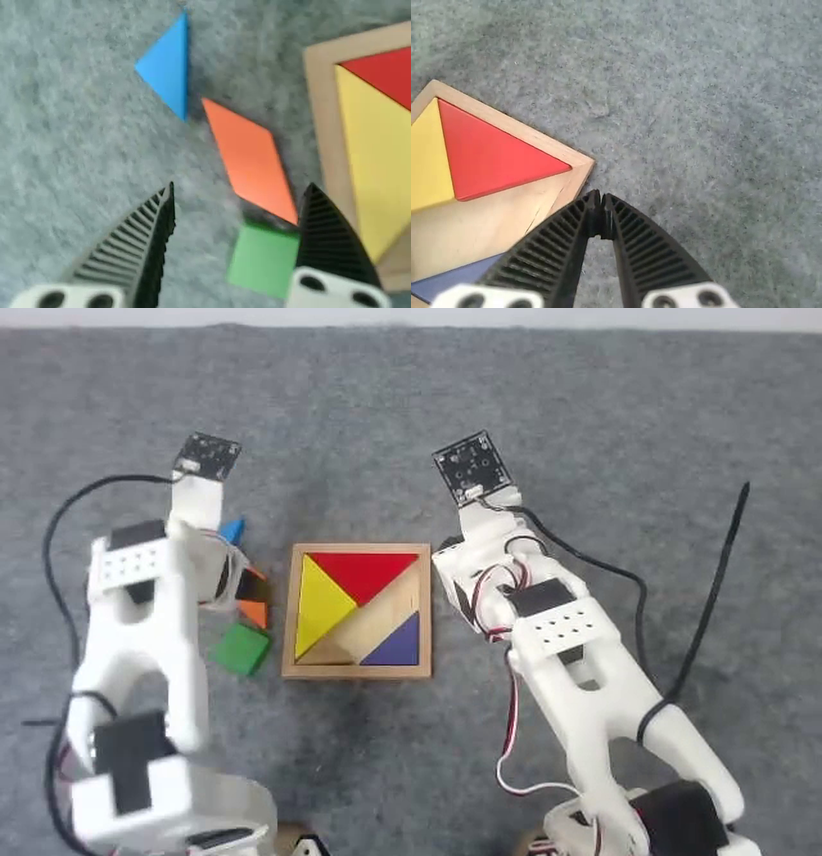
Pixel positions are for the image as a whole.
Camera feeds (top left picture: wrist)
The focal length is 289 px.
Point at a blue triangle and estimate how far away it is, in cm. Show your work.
Position in the image: (167, 63)
Edge pixels: (135, 66), (188, 66)
Apparent size = 188 - 135 = 53 px
True size ≈ 2.5 cm
Depth = focal length × true size / apparent size = 289 × 2.5 / 53 = 13.6 cm
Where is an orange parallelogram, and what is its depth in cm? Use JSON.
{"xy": [251, 157], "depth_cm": 13.6}
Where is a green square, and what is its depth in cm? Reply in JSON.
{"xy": [263, 259], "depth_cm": 14.4}
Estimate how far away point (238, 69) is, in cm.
13.9
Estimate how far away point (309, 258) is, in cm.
8.4
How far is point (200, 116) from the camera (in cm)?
14.5
